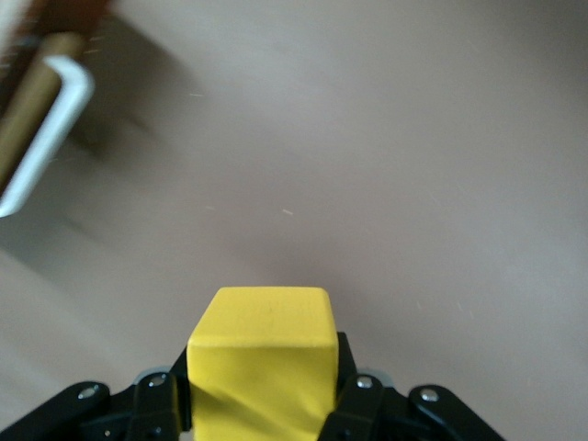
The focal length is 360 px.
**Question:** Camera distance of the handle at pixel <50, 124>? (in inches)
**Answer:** 12.2 inches from the camera.

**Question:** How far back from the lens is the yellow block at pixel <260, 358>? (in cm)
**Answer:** About 12.0 centimeters.

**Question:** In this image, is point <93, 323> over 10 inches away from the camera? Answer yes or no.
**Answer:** Yes.

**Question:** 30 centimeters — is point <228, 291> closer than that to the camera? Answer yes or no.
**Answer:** Yes.

